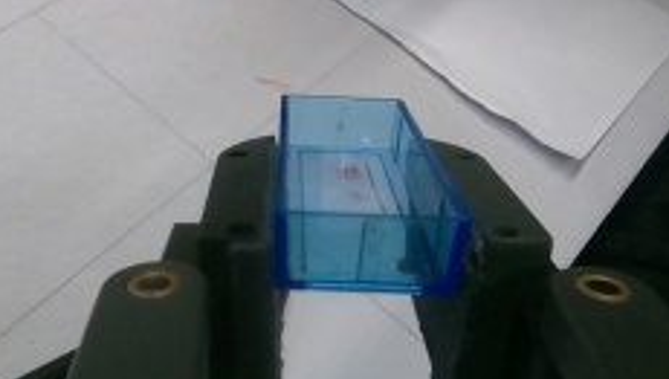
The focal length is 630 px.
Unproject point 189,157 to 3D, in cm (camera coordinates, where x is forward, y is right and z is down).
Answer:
(20.4, -4.8, -1.0)

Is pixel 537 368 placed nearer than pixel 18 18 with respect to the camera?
Yes

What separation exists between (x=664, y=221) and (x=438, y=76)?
0.351 feet

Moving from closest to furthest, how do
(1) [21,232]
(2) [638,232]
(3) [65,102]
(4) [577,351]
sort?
(4) [577,351] → (1) [21,232] → (3) [65,102] → (2) [638,232]

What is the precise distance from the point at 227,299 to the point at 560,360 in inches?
1.73

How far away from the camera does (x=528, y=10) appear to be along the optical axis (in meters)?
0.27

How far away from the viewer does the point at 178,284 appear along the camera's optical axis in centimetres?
7.8

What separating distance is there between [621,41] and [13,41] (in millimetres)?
237

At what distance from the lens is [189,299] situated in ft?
0.25

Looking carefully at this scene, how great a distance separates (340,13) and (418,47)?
34mm

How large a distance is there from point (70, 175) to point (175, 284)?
0.431 feet

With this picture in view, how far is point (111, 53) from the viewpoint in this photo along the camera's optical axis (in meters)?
0.22

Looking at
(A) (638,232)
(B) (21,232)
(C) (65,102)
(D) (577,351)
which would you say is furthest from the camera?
(A) (638,232)

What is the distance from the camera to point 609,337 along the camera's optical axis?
72mm

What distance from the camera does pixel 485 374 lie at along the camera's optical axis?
0.09 m

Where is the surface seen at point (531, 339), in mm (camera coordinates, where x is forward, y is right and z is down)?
(88, 28, 21)

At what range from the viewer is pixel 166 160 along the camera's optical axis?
202mm

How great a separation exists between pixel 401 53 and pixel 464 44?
2.7 centimetres

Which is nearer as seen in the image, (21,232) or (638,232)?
(21,232)

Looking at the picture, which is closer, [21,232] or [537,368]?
[537,368]

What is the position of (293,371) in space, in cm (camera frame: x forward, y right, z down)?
(17.2, -1.2, 5.1)

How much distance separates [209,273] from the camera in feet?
0.28

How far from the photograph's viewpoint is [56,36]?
0.729 ft
